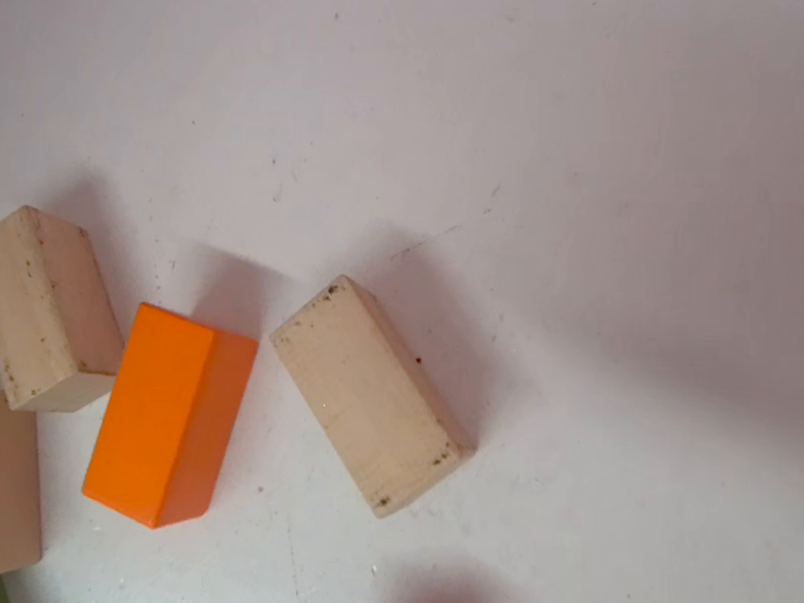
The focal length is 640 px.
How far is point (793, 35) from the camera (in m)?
0.19
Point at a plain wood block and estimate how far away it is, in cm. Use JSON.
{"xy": [359, 377], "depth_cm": 18.3}
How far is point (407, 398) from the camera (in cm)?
17.8
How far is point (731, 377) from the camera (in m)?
0.19
